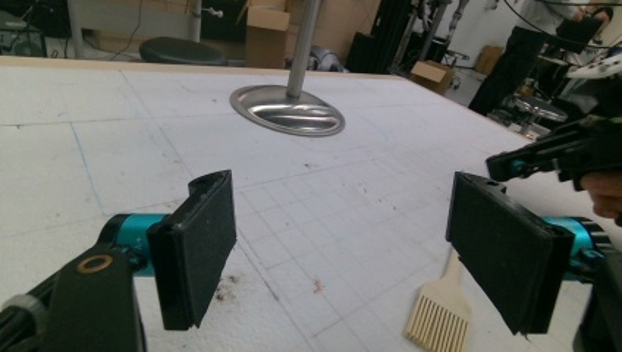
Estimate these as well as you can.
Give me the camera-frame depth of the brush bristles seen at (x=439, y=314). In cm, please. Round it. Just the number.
19

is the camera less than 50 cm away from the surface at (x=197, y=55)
no

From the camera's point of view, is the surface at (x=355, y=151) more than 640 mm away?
no

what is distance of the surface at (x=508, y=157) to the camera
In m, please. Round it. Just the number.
0.32

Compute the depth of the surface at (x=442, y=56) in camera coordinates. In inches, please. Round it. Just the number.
141

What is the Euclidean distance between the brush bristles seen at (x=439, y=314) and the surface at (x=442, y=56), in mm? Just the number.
3947

